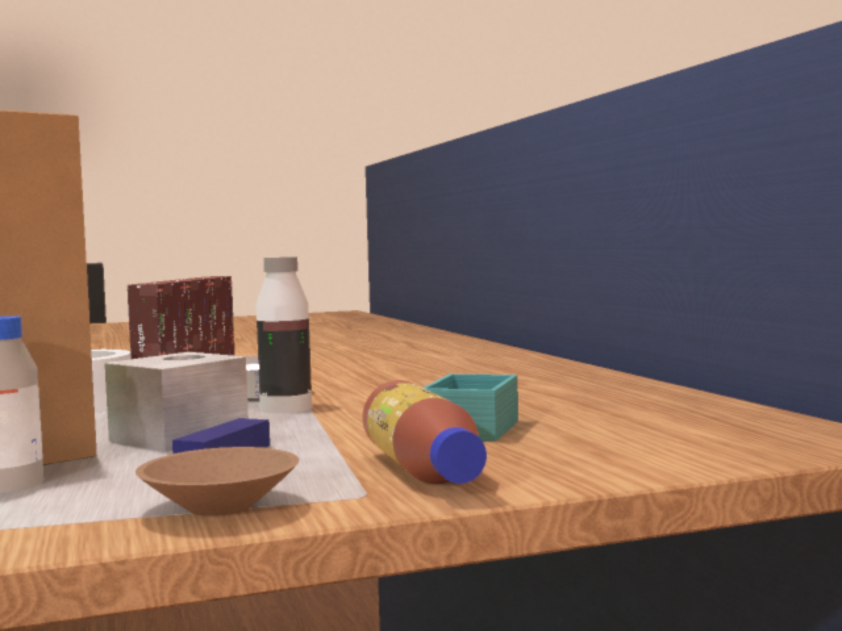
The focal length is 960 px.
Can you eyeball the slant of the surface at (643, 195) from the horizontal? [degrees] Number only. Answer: 90
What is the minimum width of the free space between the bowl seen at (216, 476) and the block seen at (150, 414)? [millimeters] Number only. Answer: 121
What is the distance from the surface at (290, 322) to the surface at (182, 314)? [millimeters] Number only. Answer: 209
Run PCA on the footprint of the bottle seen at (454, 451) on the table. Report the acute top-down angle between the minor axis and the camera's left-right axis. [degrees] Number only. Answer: 16
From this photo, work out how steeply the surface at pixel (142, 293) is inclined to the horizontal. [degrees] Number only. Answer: 90
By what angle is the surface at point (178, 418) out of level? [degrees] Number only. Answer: 90
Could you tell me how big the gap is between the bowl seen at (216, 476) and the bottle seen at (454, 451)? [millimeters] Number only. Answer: 61
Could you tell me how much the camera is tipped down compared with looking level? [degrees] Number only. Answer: 5
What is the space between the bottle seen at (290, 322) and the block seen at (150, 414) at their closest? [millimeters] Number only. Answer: 69
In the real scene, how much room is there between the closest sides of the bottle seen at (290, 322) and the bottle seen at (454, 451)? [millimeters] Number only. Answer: 186
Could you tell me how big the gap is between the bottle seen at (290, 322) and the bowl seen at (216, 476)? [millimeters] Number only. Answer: 250
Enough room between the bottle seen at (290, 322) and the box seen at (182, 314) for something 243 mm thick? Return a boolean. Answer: False
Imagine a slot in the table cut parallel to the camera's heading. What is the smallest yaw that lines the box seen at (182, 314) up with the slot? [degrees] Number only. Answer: 11
